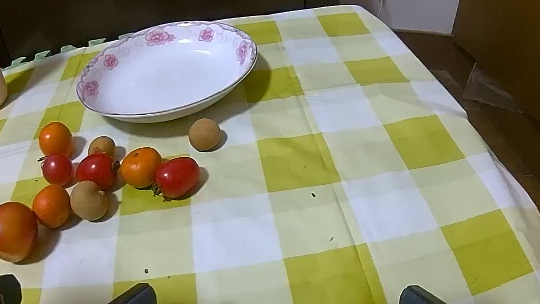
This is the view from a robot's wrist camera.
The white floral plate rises 1.4 inches from the work surface.
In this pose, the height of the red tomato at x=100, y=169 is 1.0 inches.
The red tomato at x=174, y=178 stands 0.9 inches high.
